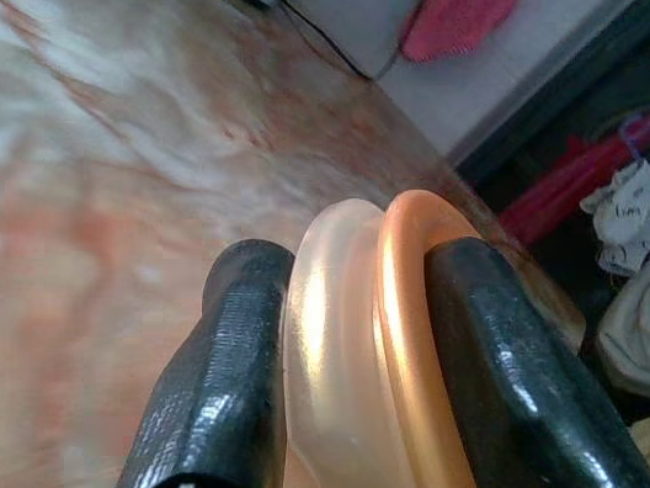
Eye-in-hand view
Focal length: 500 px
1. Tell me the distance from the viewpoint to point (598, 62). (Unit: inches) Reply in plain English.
Looking through the camera, point (598, 62) is about 30.0 inches away.
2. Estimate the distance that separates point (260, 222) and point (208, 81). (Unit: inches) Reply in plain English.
Measured point to point, point (260, 222) and point (208, 81) are 5.6 inches apart.
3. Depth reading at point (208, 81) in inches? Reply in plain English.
The distance from the camera to point (208, 81) is 14.5 inches.
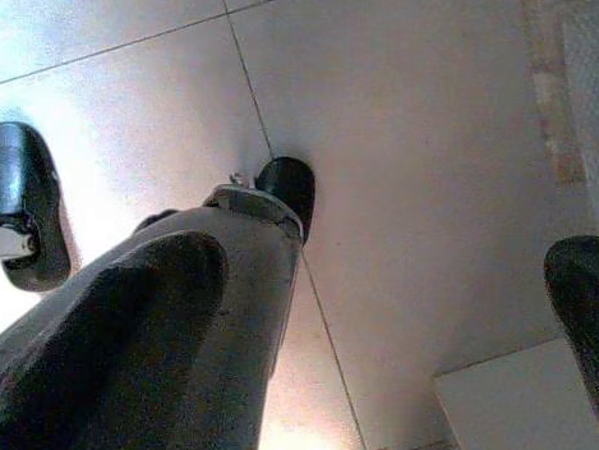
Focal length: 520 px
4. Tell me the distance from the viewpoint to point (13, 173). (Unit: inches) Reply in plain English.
Looking through the camera, point (13, 173) is about 22.9 inches away.
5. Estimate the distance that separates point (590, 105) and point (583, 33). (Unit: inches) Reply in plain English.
Measured point to point, point (590, 105) and point (583, 33) are 3.0 inches apart.
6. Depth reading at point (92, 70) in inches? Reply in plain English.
The distance from the camera to point (92, 70) is 22.0 inches.
